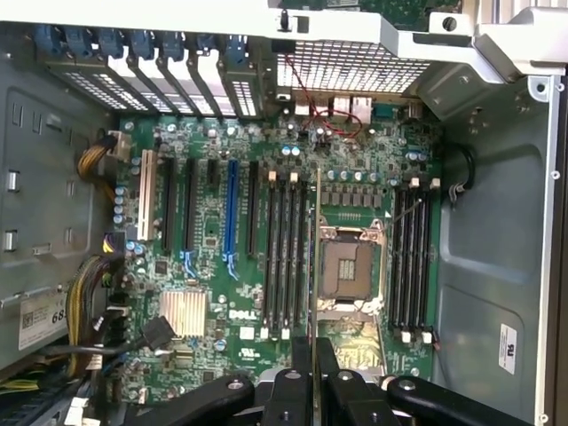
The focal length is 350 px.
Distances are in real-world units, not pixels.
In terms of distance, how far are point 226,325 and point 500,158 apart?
0.918 ft

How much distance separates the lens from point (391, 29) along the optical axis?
0.204 meters

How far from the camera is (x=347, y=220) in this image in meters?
0.347

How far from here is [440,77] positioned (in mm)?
257

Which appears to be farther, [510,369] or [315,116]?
[315,116]

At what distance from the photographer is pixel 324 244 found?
1.132ft

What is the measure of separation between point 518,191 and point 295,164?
0.620 feet

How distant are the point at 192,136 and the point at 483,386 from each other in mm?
332

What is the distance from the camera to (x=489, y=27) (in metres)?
0.201

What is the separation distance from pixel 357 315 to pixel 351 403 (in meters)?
0.263

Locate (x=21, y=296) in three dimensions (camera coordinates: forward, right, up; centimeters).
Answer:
(23.3, -17.6, -5.4)

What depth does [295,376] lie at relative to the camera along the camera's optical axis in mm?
101

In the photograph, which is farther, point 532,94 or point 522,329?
point 522,329

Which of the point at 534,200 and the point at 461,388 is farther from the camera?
the point at 461,388

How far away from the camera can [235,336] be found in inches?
13.59

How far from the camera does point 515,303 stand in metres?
0.233

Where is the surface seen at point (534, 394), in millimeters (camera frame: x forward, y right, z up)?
(199, 145, -102)

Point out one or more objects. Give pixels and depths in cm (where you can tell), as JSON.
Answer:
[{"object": "ram", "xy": [317, 232]}, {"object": "CPU socket", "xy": [350, 265], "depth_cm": 34.6}]
